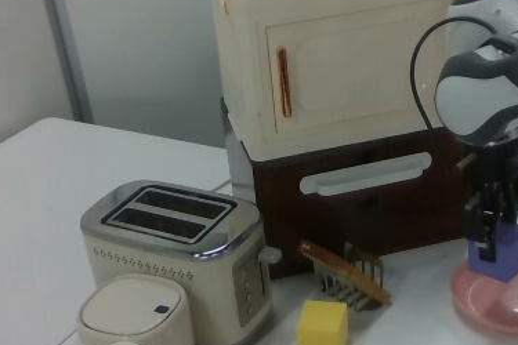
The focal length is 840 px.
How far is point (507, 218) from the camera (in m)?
1.158
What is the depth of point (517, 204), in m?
1.140
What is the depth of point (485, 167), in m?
1.058
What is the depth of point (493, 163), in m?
1.052
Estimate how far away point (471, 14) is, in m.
0.962
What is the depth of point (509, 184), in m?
1.103
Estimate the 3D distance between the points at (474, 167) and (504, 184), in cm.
6.2
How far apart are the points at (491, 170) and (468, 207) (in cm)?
5.4
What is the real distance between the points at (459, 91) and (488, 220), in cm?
26.8
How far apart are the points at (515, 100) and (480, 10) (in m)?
0.167
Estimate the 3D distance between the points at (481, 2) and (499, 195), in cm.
25.8
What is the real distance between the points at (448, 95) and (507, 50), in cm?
7.9
